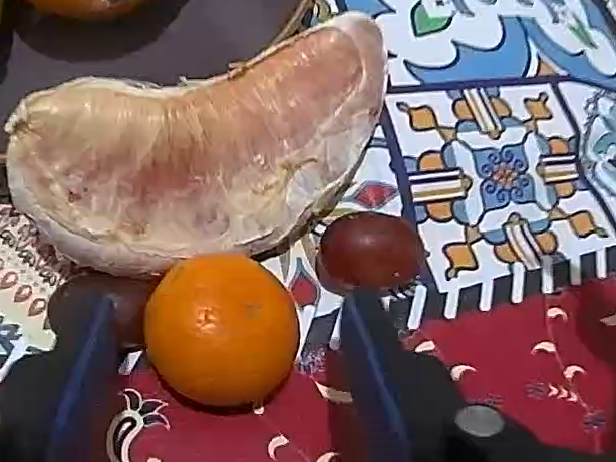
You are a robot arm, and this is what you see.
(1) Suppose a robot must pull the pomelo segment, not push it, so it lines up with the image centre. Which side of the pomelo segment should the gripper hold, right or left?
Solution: right
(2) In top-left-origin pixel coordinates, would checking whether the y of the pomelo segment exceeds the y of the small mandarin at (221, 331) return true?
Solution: no
